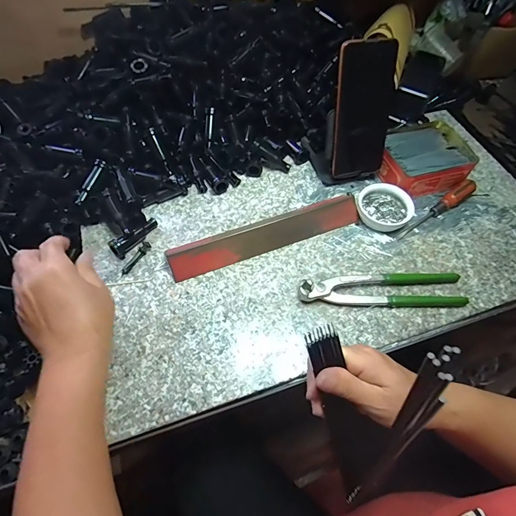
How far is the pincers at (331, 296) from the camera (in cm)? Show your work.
Edges: (297, 296), (467, 298)
Real span parallel to the image plane: about 20.4 cm
Span in pixels = sqrt((467 - 297)^2 + (298 - 296)^2) = 170 px
Focal length: about 340 px
Depth = focal length * real span / span in pixels = 340 * 20.4 / 170 = 40.8 cm
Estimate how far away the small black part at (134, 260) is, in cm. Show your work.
Edges: (149, 242), (124, 275)
Real span parallel to the image plane: about 5.1 cm
Span in pixels = sqrt((149 - 124)^2 + (275 - 242)^2) = 41 px
Depth = focal length * real span / span in pixels = 340 * 5.1 / 41 = 42.3 cm
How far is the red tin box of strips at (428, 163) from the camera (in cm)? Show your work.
Edges: (382, 158), (479, 158)
Real span parallel to the image plane: about 14.3 cm
Span in pixels = 479 - 382 = 97 px
Depth = focal length * real span / span in pixels = 340 * 14.3 / 97 = 50.1 cm
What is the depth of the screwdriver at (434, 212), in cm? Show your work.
Edges: (396, 239), (475, 182)
Real span parallel to the image plane: about 13.5 cm
Span in pixels = sqrt((475 - 396)^2 + (239 - 182)^2) = 97 px
Depth = focal length * real span / span in pixels = 340 * 13.5 / 97 = 47.3 cm
